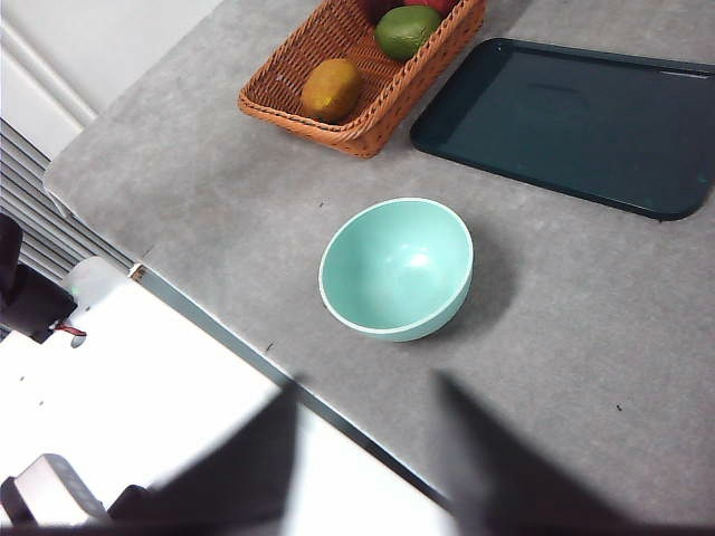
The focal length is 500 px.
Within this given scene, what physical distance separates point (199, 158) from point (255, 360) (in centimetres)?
30.9

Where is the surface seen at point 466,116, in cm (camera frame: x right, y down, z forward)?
(10.0, -15.0, 50.4)

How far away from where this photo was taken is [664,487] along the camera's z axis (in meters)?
0.292

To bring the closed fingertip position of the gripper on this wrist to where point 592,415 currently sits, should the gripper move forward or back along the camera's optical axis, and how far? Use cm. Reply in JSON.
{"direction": "forward", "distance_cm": 20.2}

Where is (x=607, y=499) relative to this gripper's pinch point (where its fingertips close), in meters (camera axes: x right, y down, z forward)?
(0.141, 0.108, 0.175)

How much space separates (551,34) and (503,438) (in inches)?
16.68

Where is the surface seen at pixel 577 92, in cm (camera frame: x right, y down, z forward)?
(19.6, -16.3, 47.3)

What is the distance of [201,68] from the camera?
2.467 feet

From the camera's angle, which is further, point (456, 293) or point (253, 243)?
point (253, 243)

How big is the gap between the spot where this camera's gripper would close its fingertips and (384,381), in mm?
270

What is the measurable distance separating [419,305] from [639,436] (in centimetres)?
17.3

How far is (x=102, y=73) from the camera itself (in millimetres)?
1370

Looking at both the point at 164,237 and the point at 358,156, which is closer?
the point at 358,156

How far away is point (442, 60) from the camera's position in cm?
53.9

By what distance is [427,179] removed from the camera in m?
0.484

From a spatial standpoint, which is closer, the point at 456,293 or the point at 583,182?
the point at 456,293

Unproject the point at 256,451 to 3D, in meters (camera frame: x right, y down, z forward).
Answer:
(-0.018, 0.031, 0.085)

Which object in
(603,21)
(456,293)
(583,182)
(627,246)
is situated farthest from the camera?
(603,21)

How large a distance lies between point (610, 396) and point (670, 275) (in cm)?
10.1

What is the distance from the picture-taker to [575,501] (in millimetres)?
71

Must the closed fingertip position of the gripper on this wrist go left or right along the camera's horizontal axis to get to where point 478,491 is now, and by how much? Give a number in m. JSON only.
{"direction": "right", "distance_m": 0.017}

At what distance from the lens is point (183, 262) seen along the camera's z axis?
535 mm

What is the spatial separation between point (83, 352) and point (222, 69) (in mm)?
437

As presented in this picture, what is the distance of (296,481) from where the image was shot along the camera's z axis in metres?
0.368

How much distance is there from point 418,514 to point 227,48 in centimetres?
69.4

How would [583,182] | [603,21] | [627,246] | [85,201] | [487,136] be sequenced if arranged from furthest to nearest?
[85,201], [603,21], [487,136], [583,182], [627,246]

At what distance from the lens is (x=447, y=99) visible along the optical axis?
0.527 meters
